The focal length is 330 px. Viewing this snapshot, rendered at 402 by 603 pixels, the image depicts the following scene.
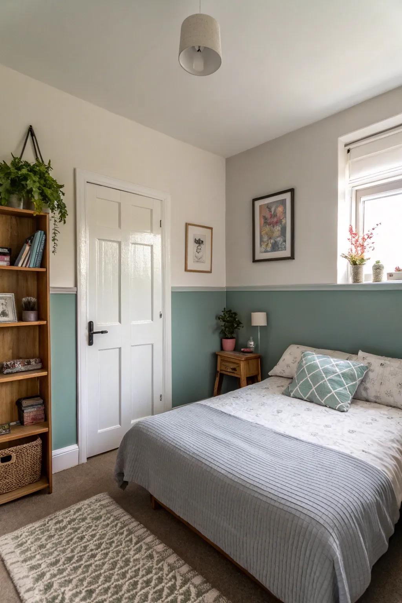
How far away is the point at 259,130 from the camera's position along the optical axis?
10.1ft

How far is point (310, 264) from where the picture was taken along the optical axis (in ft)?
9.82

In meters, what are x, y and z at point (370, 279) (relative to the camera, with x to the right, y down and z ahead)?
(1.42, -0.19, 2.79)

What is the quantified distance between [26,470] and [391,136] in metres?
3.56

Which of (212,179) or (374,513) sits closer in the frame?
(374,513)

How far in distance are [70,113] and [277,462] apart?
273 cm

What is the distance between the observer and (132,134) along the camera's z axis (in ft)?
9.50

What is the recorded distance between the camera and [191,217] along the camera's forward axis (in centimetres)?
339

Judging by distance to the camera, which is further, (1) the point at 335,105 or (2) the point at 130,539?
(1) the point at 335,105

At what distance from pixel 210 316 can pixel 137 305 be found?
0.93m

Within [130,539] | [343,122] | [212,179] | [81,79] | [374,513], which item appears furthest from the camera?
[212,179]

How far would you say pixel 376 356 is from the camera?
241 cm

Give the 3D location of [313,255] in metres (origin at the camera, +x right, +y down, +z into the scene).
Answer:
(1.00, -0.41, 2.97)

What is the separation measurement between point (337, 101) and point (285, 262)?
1.35 meters

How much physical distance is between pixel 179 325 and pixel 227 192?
1599 mm

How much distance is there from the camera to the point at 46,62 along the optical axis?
2.15m

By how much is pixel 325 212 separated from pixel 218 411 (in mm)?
1908

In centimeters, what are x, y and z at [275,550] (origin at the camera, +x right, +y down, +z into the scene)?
(27, 93, 124)

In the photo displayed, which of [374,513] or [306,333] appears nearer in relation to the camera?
[374,513]

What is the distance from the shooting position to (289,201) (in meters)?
3.11

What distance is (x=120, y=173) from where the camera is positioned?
2.82 m

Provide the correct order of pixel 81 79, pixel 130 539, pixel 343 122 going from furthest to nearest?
pixel 343 122
pixel 81 79
pixel 130 539

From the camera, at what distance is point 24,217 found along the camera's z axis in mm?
2262
